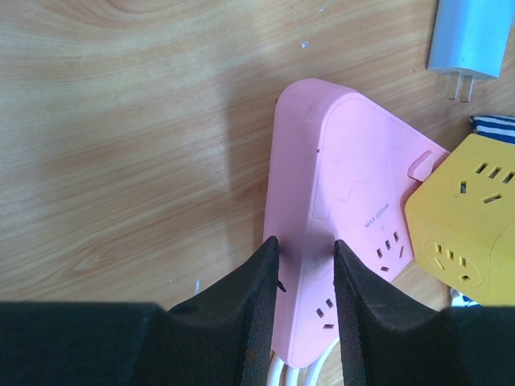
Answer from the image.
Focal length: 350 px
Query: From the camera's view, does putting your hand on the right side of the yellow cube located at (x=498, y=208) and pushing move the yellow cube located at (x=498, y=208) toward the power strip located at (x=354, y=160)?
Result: Yes
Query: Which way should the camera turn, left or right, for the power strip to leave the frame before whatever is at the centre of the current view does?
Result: Left
